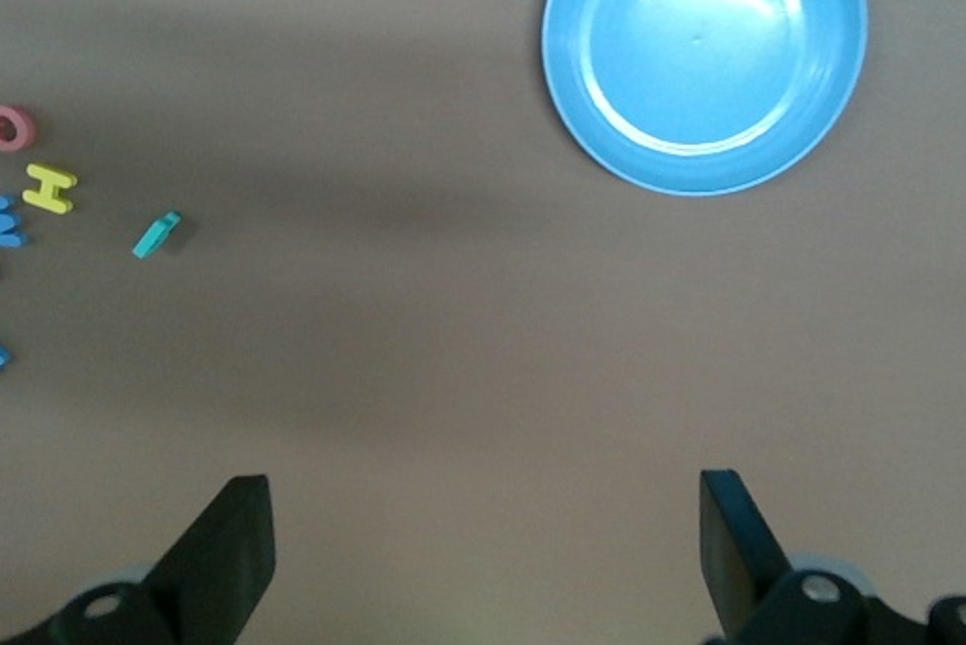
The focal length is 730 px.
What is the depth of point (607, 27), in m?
0.465
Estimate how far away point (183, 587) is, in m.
0.113
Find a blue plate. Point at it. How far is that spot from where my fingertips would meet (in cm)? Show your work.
Where the fingertips would meet: at (488, 482), depth ~ 16.4 cm
Blue plate: at (705, 12), depth ~ 46.0 cm
Forward = object depth - fingertip depth = 46.0 - 16.4 = 29.6 cm
Right of the fingertips ~ 11.8 cm
Down from the fingertips ~ -19.0 cm
Distance = sqrt(forward**2 + right**2 + down**2) = sqrt(29.6**2 + 11.8**2 + (-19.0)**2) = 37.1 cm
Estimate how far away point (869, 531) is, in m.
0.571
